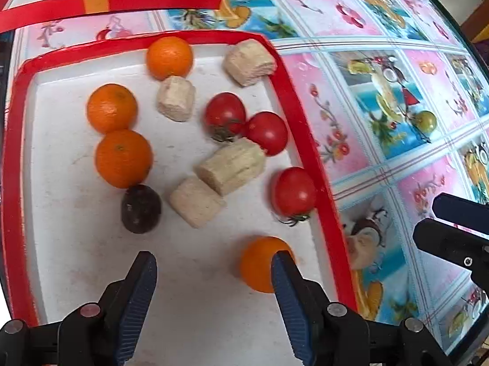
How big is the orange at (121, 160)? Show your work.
Actual size ≈ 3.4 cm
Edges: (105, 180), (142, 136)
Size in the image = √((142 - 105)² + (180 - 136)²) = 57 px
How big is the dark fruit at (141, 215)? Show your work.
Actual size ≈ 2.9 cm
Edges: (141, 184), (141, 233)
Size in the image = 233 - 184 = 49 px
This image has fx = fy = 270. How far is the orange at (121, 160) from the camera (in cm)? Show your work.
Depth = focal length · actual size / size in the image = 270 · 3.4 / 57 = 16.1 cm
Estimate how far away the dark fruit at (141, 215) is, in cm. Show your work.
Depth = focal length · actual size / size in the image = 270 · 2.9 / 49 = 16.0 cm
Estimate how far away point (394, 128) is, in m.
0.230
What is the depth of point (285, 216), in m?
0.174
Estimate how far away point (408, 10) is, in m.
0.321
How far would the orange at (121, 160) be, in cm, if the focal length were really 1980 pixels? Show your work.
Depth = focal length · actual size / size in the image = 1980 · 3.4 / 57 = 118.1 cm
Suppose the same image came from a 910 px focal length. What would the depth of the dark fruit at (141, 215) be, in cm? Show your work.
Depth = focal length · actual size / size in the image = 910 · 2.9 / 49 = 53.9 cm
